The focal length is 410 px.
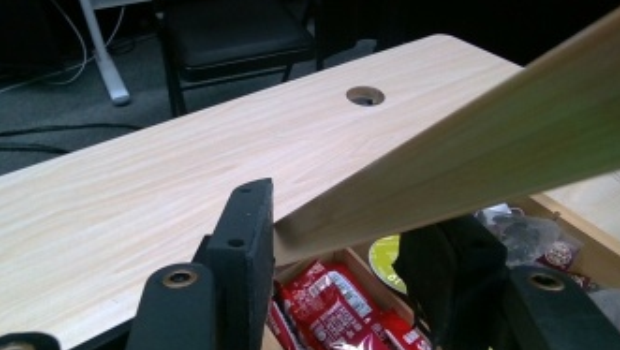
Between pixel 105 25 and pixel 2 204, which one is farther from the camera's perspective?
pixel 105 25

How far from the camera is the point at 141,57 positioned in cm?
193.8

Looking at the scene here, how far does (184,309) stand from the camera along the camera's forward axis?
0.200 feet

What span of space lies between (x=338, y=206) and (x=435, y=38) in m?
0.661

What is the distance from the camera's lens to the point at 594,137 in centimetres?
4.0

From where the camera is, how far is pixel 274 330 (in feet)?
0.718

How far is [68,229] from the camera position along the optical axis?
34.5 centimetres

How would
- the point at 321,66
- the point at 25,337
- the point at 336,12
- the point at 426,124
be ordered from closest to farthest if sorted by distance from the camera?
the point at 25,337 < the point at 426,124 < the point at 321,66 < the point at 336,12

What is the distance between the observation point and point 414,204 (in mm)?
65

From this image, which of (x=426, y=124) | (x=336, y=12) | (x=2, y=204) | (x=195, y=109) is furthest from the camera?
(x=336, y=12)

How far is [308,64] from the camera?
1620 mm

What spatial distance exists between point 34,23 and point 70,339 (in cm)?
154.7

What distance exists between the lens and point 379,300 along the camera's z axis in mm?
226

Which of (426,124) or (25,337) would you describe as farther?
(426,124)

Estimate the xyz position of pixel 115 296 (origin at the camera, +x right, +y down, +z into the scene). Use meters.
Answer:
(-0.146, 0.091, 0.298)

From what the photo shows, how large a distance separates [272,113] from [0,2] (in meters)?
1.410

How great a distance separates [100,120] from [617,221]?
160.7 centimetres

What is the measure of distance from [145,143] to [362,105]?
10.19 inches

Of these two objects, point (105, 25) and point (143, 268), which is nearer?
point (143, 268)

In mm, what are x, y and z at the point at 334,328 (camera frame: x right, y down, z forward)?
(12, 78, 202)

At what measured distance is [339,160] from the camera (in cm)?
42.9

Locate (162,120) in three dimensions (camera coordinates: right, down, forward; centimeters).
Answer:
(-56.5, -20.6, 155.5)

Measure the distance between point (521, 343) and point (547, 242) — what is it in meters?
0.242
